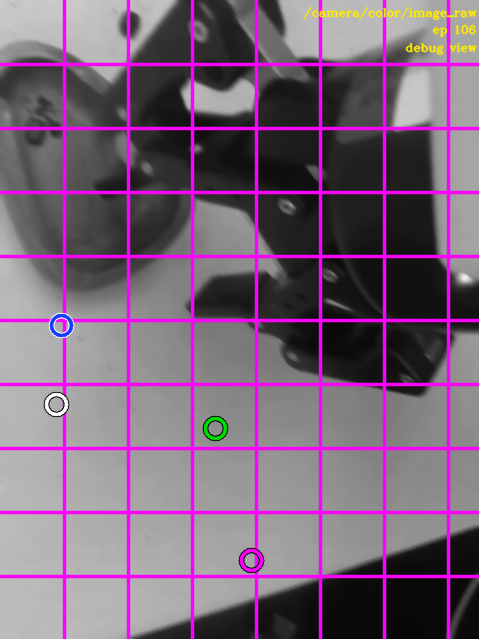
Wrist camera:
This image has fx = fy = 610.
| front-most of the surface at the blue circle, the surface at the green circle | the surface at the blue circle |
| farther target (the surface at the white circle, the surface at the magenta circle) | the surface at the magenta circle |
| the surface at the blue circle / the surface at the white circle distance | 3.6 cm |
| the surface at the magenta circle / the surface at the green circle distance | 9.1 cm |
